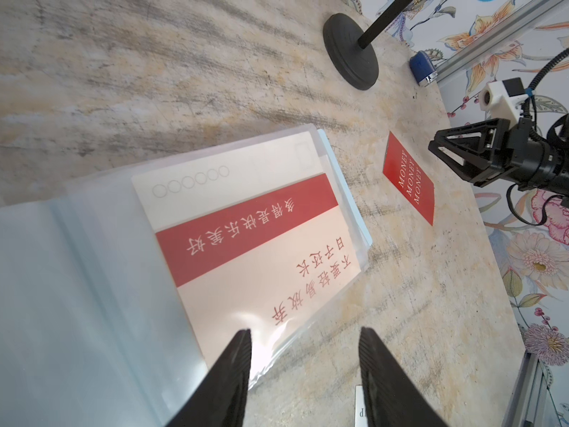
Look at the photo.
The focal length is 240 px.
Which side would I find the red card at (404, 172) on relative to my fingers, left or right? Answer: Right
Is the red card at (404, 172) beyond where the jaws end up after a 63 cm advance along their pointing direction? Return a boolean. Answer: False
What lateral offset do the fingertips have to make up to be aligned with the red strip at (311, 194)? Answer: Right 0.4 cm
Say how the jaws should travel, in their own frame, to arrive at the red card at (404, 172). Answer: Right 15.9 cm, down 4.1 cm, forward 31.2 cm
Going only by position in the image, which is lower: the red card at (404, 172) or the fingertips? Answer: The fingertips
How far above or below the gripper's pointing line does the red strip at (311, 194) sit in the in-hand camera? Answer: Up 0.5 cm
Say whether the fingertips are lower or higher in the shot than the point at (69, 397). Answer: Higher
